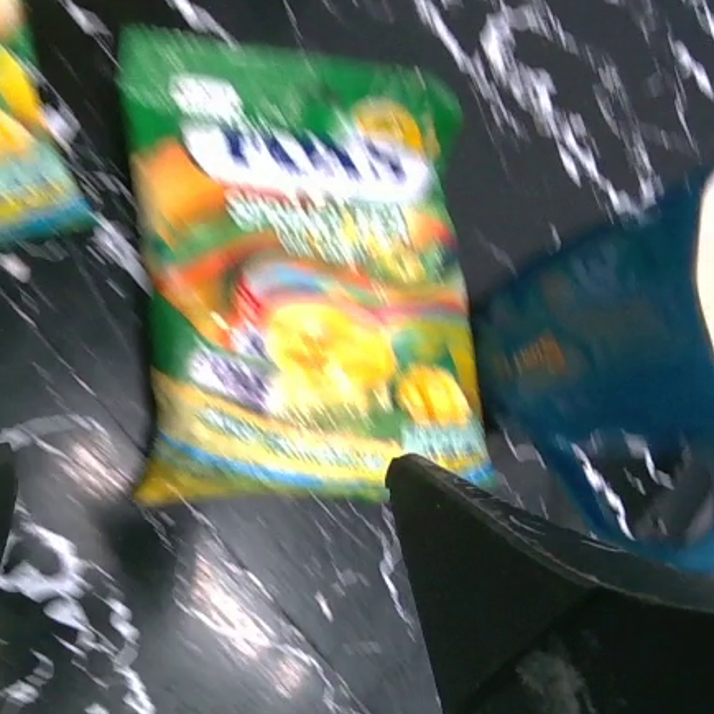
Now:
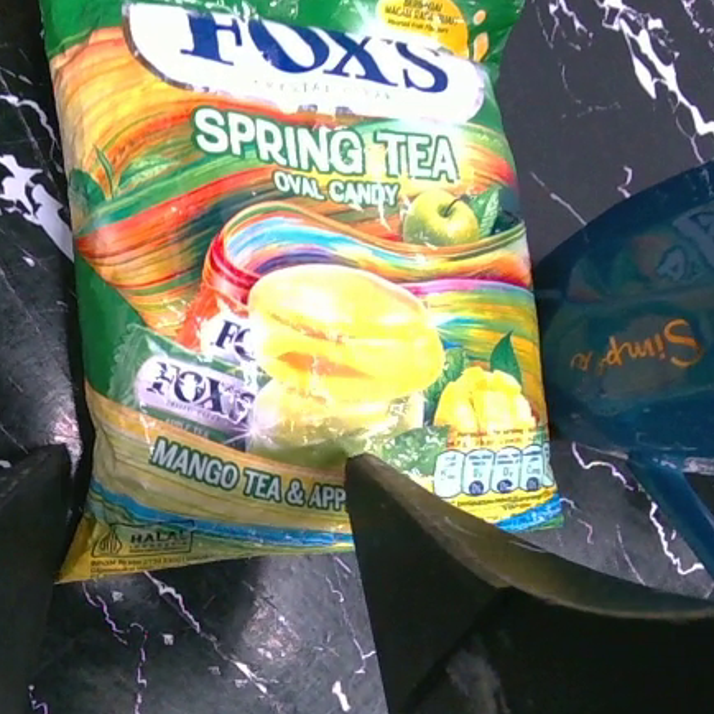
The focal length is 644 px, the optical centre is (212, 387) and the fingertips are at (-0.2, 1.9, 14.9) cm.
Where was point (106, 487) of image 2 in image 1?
[171, 438]
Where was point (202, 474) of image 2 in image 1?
[238, 432]
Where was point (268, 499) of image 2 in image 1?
[284, 451]
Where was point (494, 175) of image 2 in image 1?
[436, 237]
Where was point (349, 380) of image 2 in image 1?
[335, 374]
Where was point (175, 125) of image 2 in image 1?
[215, 204]
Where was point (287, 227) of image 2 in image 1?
[289, 272]
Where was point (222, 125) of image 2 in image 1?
[246, 205]
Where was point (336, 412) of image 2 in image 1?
[327, 395]
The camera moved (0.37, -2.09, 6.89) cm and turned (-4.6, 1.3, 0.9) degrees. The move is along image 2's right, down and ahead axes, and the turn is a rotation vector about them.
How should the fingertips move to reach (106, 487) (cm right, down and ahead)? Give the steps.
In image 1: (171, 438)
Lens distortion: small
With the camera's turn undone = (171, 438) rotated by (4.6, -1.3, -0.9) degrees = (157, 387)
Parallax in y = 387 - 487 = -100 px
Pixels from centre = 387 - 387 = 0 px
Depth = (focal length * move down - pixels from centre * move ahead) / parallax = (644 * (-2.09) - 0 * 6.89) / (-100) = (-1345.96 - 0) / (-100) = -1345.96 / (-100) = 13.5 cm
Right of the camera = (x - centre x) * depth / focal length = (106 - 212) * 13.5 / 644 = -2.2 cm
Down from the camera = (y - centre y) * depth / focal length = (487 - 387) * 13.5 / 644 = 2.1 cm
From the fingertips = (right, down, depth) - fingertips = (-2.2, 2.1, 13.5) - (-0.2, 1.9, 14.9) = (-2.0, 0.2, -1.4) cm
Between the fingers? maybe
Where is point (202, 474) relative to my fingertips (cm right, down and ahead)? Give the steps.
In image 1: (238, 432)
Lens distortion: small
With the camera's turn undone = (238, 432) rotated by (4.6, -1.3, -0.9) degrees = (224, 380)
Parallax in y = 380 - 474 = -94 px
Pixels from centre = 380 - 387 = -7 px
Depth = (focal length * move down - pixels from centre * move ahead) / parallax = (644 * (-2.09) - (-7) * 6.89) / (-94) = (-1345.96 - (-48.23)) / (-94) = -1297.73 / (-94) = 13.8 cm
Right of the camera = (x - centre x) * depth / focal length = (202 - 212) * 13.8 / 644 = -0.2 cm
Down from the camera = (y - centre y) * depth / focal length = (474 - 387) * 13.8 / 644 = 1.9 cm
From the fingertips = (right, down, depth) - fingertips = (-0.2, 1.9, 13.8) - (-0.2, 1.9, 14.9) = (0.0, 0.0, -1.1) cm
Between the fingers? yes
